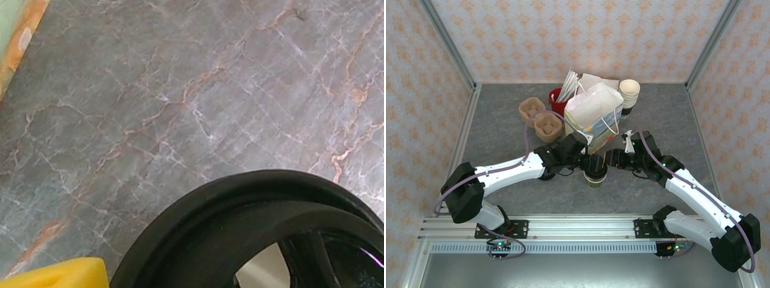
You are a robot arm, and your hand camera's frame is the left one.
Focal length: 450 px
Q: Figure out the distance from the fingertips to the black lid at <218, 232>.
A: ~0.014 m
